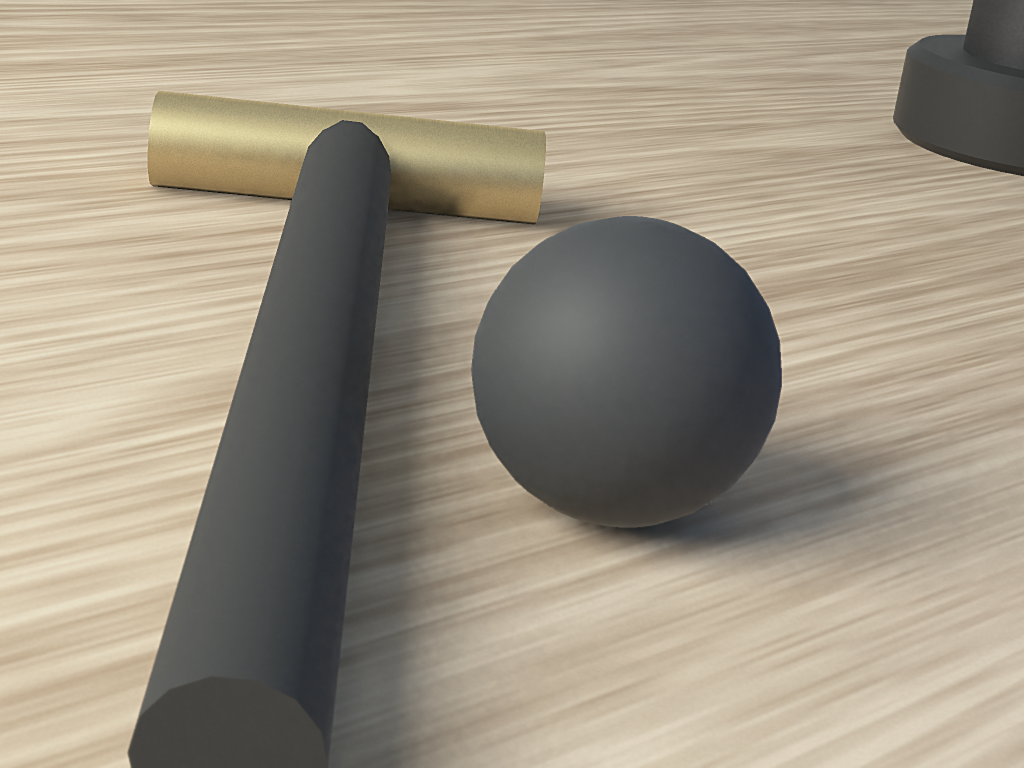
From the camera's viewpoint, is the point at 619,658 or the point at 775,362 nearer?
the point at 619,658

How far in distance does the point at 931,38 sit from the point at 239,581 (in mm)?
504

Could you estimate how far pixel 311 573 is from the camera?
23.3 centimetres

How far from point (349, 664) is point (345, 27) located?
50.6 cm

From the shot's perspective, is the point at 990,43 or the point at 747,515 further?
the point at 990,43

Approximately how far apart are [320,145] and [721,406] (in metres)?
0.198

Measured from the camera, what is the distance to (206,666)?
0.672 feet

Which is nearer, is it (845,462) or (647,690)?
(647,690)

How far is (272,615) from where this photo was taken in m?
0.217

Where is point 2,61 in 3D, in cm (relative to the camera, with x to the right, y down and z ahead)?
(-18.1, -11.5, 58.8)

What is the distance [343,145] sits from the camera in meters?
0.439

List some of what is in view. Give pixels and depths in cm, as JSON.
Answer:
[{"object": "ball", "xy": [626, 371], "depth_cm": 27.5}]

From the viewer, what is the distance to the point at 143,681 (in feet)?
0.801

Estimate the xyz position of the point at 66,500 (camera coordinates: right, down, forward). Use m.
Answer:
(-0.079, 0.021, 0.293)

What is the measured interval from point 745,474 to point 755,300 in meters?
0.057

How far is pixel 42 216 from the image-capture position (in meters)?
0.435

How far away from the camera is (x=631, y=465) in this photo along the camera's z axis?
0.280 metres

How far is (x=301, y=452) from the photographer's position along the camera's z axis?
26.4cm
